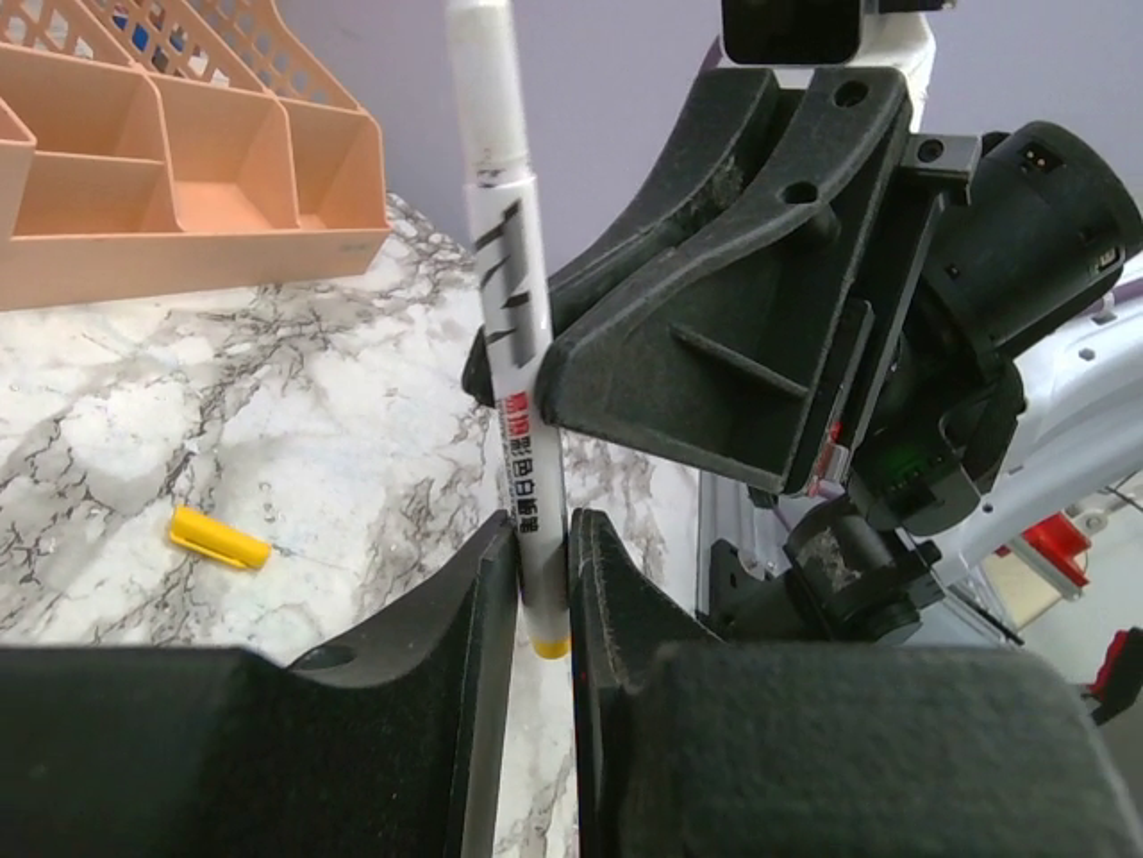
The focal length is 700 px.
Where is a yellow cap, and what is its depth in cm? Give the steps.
Location: (197, 531)
Edge pixels: (172, 521), (263, 563)
Size in pixels = √((263 - 172)² + (563 - 521)²) = 100 px
Physical size ≈ 3.9 cm
Depth = focal length · physical size / size in pixels = 700 · 3.9 / 100 = 27.3 cm
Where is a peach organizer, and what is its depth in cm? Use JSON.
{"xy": [184, 152], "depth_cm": 38.8}
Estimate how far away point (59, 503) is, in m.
0.27
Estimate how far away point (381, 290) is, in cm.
50.9
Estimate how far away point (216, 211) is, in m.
0.41
